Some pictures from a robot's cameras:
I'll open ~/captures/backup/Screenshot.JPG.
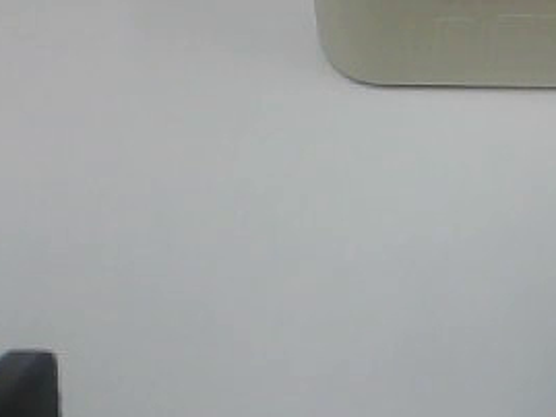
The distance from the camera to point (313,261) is 42.1 centimetres.
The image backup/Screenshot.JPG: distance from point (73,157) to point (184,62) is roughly 7.3 centimetres
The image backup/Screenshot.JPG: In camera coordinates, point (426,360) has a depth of 39.7 centimetres.
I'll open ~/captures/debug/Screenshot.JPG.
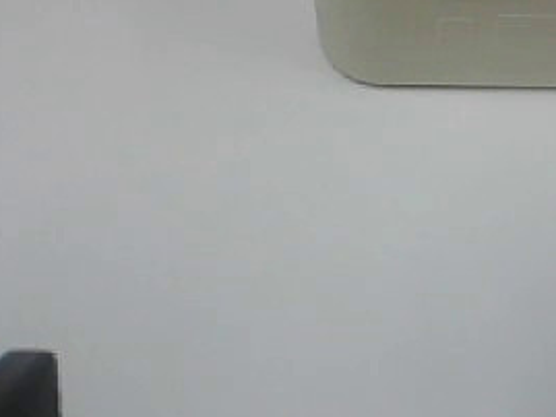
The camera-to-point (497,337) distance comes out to 40.0 centimetres.
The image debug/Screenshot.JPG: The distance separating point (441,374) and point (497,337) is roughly 2.7 centimetres.
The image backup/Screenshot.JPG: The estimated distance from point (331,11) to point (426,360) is 15.3 centimetres.
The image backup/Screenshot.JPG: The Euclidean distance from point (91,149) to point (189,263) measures 7.3 centimetres.
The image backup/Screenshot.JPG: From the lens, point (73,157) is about 45.1 centimetres away.
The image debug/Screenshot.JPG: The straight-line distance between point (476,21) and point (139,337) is 18.8 centimetres.
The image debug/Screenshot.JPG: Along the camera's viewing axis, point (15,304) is 40.8 centimetres out.
